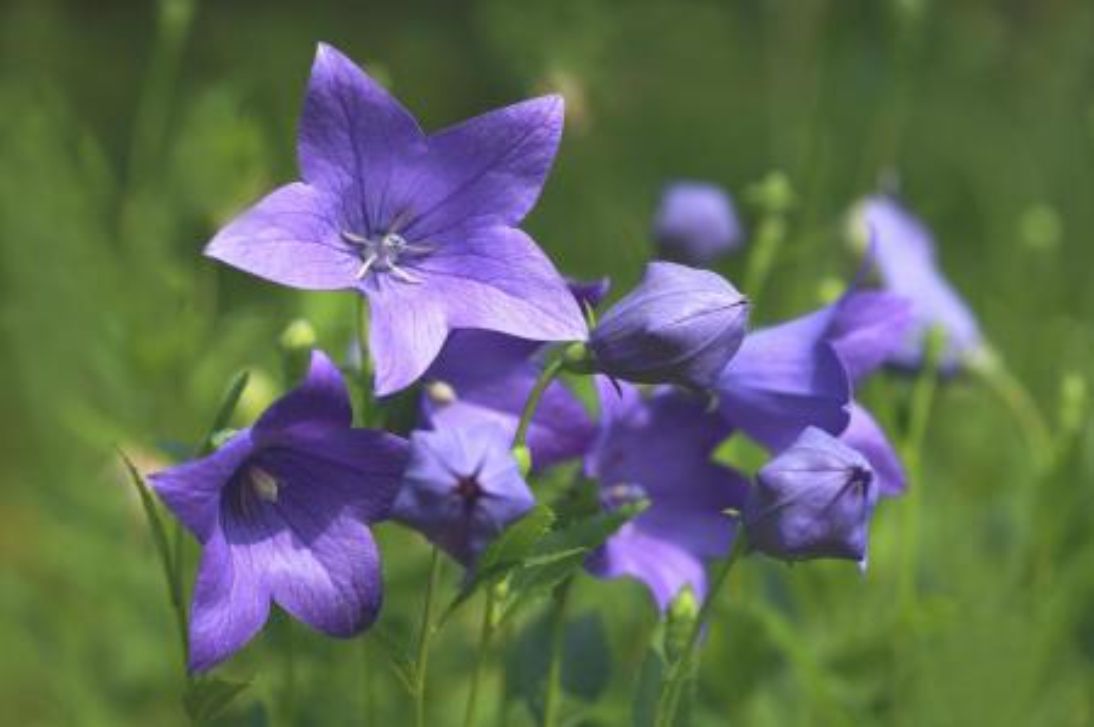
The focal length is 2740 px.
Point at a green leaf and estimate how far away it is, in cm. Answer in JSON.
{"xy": [504, 553], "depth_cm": 43.7}
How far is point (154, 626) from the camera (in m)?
0.712
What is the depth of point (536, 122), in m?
0.455
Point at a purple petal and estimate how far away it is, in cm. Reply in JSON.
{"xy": [358, 142], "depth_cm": 45.9}
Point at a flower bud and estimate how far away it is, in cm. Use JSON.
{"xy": [672, 329], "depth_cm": 43.9}
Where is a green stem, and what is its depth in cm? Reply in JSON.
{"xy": [1019, 409], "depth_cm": 71.9}
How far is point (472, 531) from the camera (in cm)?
42.9
